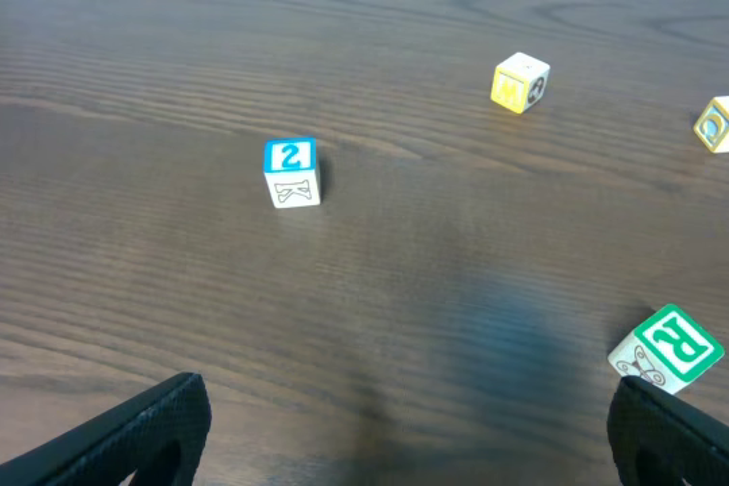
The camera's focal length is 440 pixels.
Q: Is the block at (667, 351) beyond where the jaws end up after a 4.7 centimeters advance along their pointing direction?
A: yes
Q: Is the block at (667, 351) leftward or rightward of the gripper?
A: right
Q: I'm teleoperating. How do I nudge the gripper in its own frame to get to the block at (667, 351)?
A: 11.5 centimeters to the right, 5.4 centimeters down, 8.0 centimeters forward
